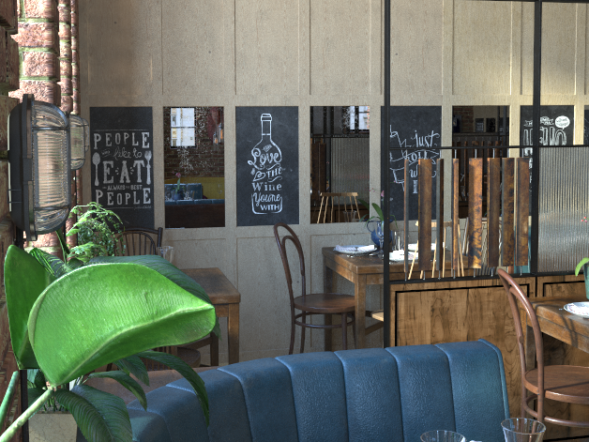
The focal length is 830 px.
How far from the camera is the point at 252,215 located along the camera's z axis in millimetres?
5309

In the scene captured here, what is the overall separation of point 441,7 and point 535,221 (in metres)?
2.16

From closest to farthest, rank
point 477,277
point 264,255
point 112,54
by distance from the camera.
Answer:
1. point 477,277
2. point 112,54
3. point 264,255

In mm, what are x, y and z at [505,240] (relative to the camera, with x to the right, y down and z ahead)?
(965, 89, 3807)

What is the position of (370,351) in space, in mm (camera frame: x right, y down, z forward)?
(241, 408, 2620)

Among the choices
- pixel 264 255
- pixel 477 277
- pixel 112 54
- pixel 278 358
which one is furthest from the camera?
pixel 264 255

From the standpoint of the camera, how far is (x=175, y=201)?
5.18 meters

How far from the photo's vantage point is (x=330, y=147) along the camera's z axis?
5380mm

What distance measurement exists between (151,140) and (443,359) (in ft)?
9.84

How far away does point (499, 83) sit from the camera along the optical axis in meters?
5.61

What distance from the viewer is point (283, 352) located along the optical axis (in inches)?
215

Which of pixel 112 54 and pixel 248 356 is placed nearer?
pixel 112 54

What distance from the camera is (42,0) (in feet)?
6.02

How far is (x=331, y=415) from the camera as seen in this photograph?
2.48 meters

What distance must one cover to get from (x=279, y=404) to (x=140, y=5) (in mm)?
3296

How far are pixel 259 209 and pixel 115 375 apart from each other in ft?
12.1

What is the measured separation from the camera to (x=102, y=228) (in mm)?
3980

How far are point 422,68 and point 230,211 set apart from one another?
5.23 feet

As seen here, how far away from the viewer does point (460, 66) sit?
18.1 feet

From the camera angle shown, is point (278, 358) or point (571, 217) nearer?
point (278, 358)

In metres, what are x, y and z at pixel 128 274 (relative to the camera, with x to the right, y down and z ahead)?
(-0.07, 0.02, 0.35)

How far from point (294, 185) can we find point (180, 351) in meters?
1.69
